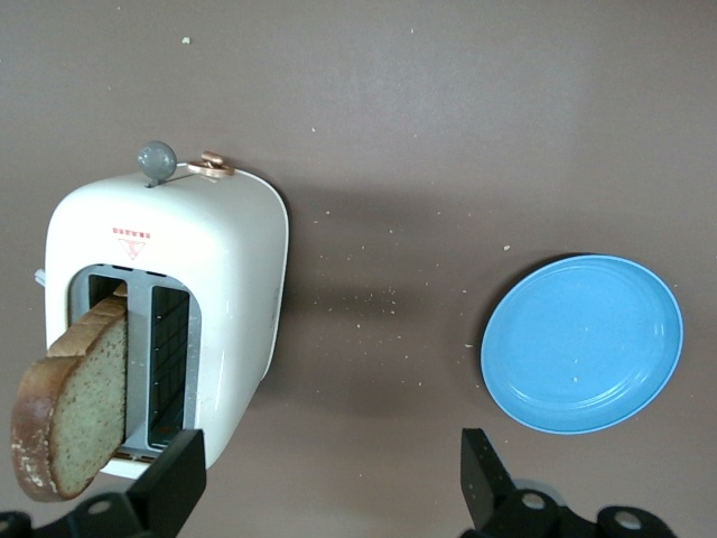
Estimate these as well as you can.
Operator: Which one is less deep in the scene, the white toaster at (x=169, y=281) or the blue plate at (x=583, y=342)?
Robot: the white toaster
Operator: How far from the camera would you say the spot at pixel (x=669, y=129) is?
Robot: 39.0cm
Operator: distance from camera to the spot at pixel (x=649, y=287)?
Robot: 42.1cm
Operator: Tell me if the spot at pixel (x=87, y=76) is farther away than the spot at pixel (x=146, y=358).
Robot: yep
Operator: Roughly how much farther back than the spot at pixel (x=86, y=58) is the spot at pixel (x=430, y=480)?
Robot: 12.8cm
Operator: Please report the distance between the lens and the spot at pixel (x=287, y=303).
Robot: 45.1cm
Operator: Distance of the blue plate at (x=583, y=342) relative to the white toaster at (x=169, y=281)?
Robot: 39.8cm
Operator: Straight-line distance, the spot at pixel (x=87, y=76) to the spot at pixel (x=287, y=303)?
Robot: 27.7cm
